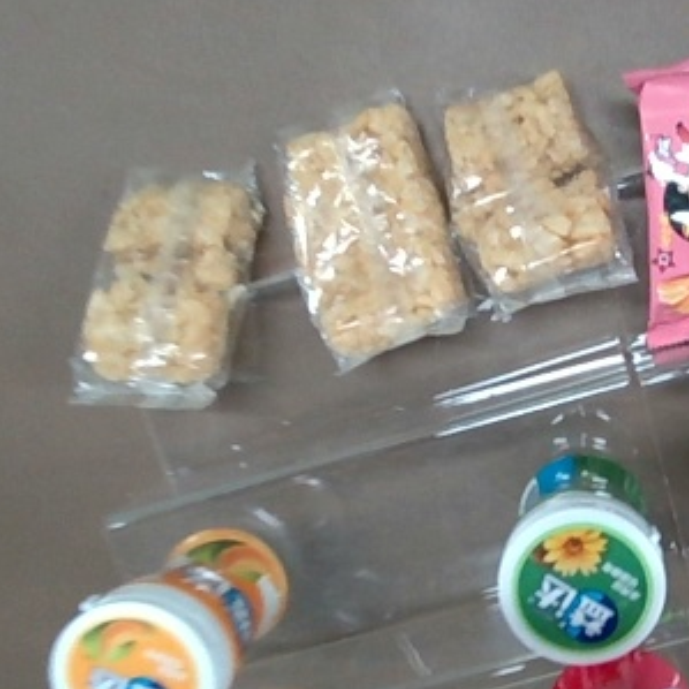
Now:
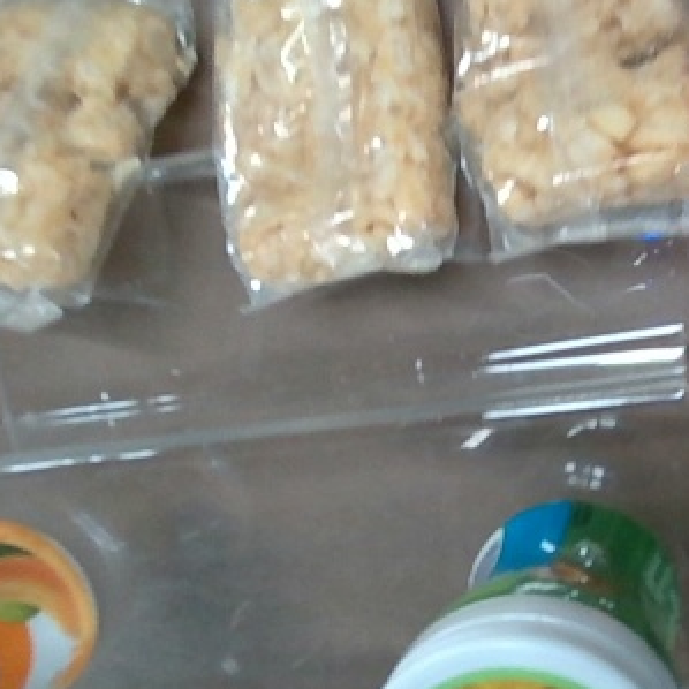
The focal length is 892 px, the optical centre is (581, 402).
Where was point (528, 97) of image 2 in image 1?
[502, 215]
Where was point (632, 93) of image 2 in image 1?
[567, 205]
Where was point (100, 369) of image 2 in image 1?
[226, 430]
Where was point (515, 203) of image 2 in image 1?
[505, 282]
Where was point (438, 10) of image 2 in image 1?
[428, 159]
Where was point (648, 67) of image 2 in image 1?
[573, 185]
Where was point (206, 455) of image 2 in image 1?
[304, 478]
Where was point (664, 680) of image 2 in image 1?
[644, 523]
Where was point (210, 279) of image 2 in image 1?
[296, 358]
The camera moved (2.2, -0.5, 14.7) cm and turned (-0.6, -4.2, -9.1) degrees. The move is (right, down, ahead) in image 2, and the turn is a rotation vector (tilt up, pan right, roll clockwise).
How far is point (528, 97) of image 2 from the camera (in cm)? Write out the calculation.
Match in image 1: (502, 215)
Lens distortion: small
With the camera's turn undone = (502, 215) rotated by (0.6, 4.2, 9.1) degrees = (598, 201)
Disparity in y = 201 − 97 = 104 px
Pixels from centre = 201 − 402 = -201 px
Depth = (focal length × move down − pixels from centre × move ahead) / disparity = (892 × (-0.5) − (-201) × 14.7) / 104 = (-446 − (-2954.7)) / 104 = 2508.7 / 104 = 24.1 cm
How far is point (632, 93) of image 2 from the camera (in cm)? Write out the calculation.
Match in image 1: (567, 205)
Lens distortion: small
With the camera's turn undone = (567, 205) rotated by (0.6, 4.2, 9.1) degrees = (664, 200)
Disparity in y = 200 − 93 = 107 px
Pixels from centre = 200 − 402 = -202 px
Depth = (focal length × move down − pixels from centre × move ahead) / disparity = (892 × (-0.5) − (-202) × 14.7) / 107 = (-446 − (-2969.4)) / 107 = 2523.4 / 107 = 23.6 cm
